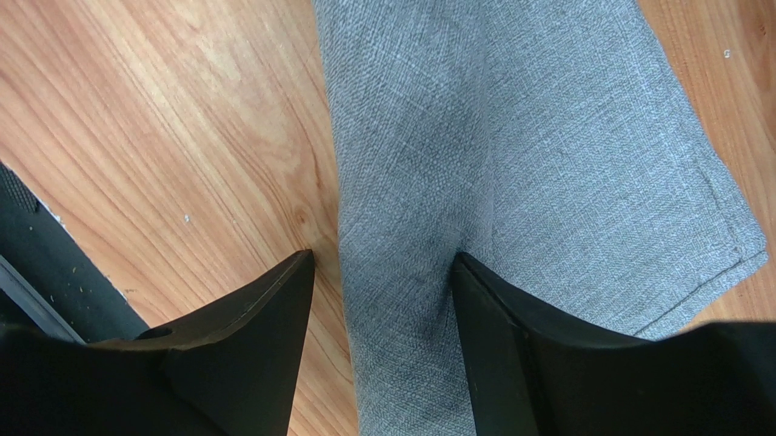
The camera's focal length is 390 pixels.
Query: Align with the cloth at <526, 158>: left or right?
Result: right
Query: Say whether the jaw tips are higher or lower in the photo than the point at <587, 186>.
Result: lower
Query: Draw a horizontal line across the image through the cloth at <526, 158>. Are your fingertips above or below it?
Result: below
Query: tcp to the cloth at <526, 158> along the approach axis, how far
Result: 3.4 cm
